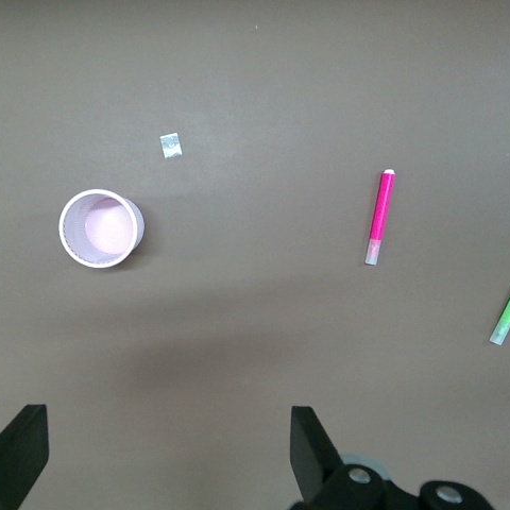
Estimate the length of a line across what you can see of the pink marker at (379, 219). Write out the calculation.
Physical size ~ 13.1 cm
Opposite edges: (371, 263), (389, 169)
Size in the image = sqrt((389 - 371)**2 + (263 - 169)**2) = 96 px
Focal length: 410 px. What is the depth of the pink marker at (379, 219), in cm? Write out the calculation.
Depth = focal length * physical size / size in the image = 410 * 13.1 / 96 = 55.9 cm
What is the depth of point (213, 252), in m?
0.57
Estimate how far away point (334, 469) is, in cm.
11.3
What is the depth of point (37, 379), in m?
0.59
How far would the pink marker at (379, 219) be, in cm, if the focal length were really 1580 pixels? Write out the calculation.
Depth = focal length * physical size / size in the image = 1580 * 13.1 / 96 = 215.6 cm
